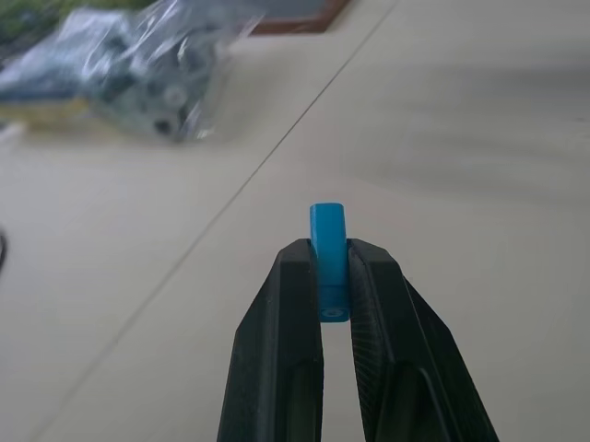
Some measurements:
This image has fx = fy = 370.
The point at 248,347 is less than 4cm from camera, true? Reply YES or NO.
NO
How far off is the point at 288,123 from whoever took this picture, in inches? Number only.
12.9
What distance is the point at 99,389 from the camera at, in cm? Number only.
19.7
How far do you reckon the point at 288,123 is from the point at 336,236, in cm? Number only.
25.2
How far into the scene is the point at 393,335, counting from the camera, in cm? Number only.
6.3
